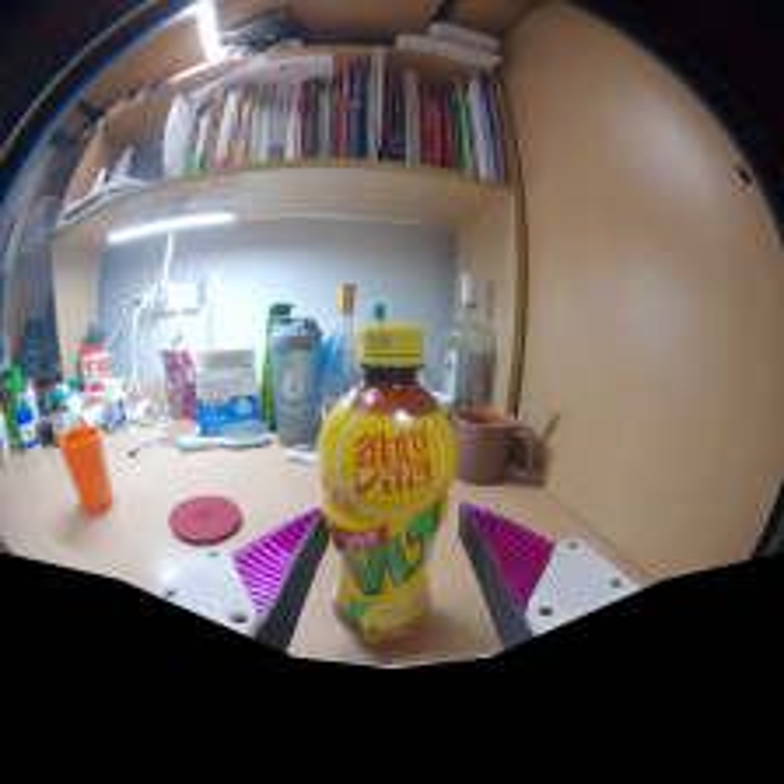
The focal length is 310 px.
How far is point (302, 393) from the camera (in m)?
0.50
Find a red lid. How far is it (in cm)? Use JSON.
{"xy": [208, 519], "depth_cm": 26.5}
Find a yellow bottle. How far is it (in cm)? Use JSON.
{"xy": [386, 491], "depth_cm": 11.1}
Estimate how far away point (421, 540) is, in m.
0.12
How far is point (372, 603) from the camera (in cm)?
13.1
